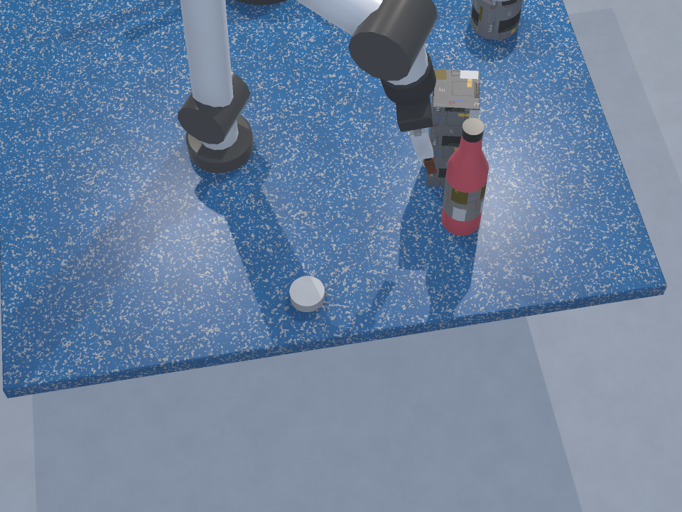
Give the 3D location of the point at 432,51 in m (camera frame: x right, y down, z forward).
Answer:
(0.154, -0.345, 2.005)

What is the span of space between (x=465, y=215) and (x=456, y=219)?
1.9 cm

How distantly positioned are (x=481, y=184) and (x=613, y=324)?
0.996 m

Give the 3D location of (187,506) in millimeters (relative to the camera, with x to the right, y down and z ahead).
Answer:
(-309, 503, 2381)

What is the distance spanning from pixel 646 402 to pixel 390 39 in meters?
1.375

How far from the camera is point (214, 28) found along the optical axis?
5.323 feet

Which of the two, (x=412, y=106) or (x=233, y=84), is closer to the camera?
(x=412, y=106)

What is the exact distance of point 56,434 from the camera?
8.091ft

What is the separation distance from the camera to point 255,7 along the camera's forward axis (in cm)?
206.2

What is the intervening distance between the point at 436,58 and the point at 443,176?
26.5cm

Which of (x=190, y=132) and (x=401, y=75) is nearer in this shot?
(x=401, y=75)

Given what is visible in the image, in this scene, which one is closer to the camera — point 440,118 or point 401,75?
point 401,75

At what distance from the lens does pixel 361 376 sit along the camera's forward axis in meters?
2.528

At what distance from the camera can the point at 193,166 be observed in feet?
6.184

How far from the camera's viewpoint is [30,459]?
7.998 ft

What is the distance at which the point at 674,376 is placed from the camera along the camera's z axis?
251.9 cm

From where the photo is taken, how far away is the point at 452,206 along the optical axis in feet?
5.757

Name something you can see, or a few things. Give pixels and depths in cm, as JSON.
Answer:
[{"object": "cap", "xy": [307, 294], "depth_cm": 173.8}]
